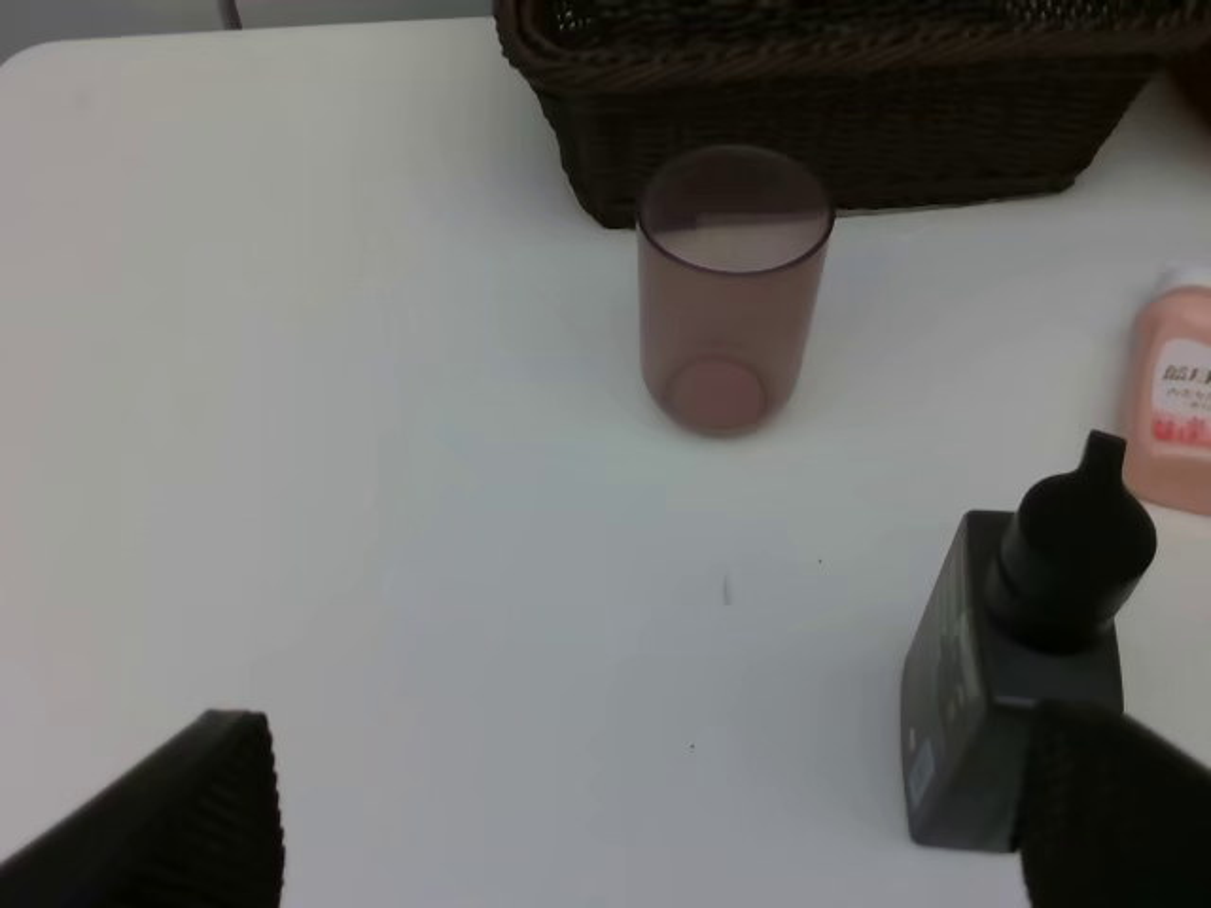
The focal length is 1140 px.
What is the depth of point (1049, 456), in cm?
43.3
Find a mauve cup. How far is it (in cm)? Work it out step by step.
Pixel: (738, 218)
Edge pixels: (687, 427), (751, 148)
Span in pixels = √((751 − 687)² + (427 − 148)²) = 286 px
Actual span ≈ 10.4 cm
Depth = focal length × actual span / span in pixels = 1140 × 10.4 / 286 = 41.5 cm
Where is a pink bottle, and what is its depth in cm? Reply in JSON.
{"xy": [1166, 471], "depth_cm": 40.6}
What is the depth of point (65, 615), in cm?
39.4
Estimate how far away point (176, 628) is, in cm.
39.0
